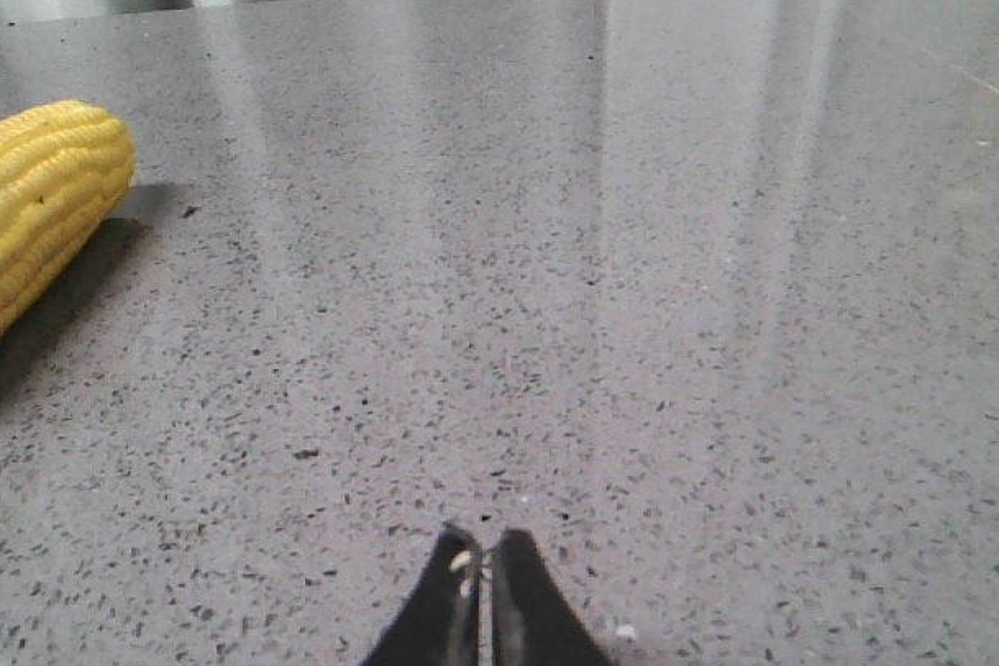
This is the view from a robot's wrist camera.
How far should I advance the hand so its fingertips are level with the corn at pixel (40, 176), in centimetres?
The corn at pixel (40, 176): 16.1 centimetres.
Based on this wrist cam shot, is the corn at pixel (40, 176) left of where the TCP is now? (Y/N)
Y
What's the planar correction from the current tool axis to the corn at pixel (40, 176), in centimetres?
It's 13.7 centimetres to the left and 3.8 centimetres up.
